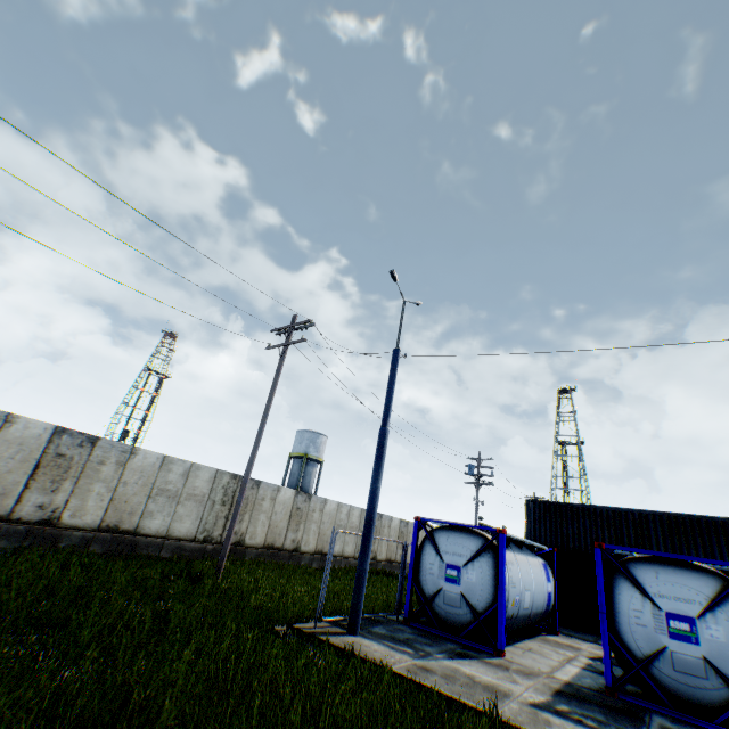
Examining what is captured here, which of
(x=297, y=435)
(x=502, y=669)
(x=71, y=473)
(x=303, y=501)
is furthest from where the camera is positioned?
(x=297, y=435)

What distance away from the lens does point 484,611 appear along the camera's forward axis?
1005 cm

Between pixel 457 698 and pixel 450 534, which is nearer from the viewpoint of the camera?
pixel 457 698

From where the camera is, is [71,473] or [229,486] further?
[229,486]

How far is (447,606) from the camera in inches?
416

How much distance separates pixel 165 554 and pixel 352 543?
38.4 ft

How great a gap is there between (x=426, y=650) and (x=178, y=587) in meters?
6.51

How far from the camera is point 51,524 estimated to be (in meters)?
11.5

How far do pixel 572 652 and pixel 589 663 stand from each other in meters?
1.19

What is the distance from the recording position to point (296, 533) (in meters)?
19.2

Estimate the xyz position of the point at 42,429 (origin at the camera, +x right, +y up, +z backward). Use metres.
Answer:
(-10.24, -2.08, -11.60)

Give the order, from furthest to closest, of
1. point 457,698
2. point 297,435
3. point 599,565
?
1. point 297,435
2. point 599,565
3. point 457,698

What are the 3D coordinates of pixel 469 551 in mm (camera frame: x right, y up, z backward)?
(3139, -5582, -10859)

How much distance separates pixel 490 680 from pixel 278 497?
43.4 feet

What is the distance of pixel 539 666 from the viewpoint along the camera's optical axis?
9.02 m

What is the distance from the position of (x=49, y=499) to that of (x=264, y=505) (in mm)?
8547

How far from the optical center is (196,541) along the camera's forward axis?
15047mm

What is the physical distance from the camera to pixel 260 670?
17.6 ft

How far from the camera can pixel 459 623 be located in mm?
10273

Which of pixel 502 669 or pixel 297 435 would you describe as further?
pixel 297 435

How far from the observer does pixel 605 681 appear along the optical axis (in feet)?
26.4

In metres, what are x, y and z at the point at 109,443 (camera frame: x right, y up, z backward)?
(-9.09, -2.83, -13.02)

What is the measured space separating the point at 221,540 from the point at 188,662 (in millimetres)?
11920
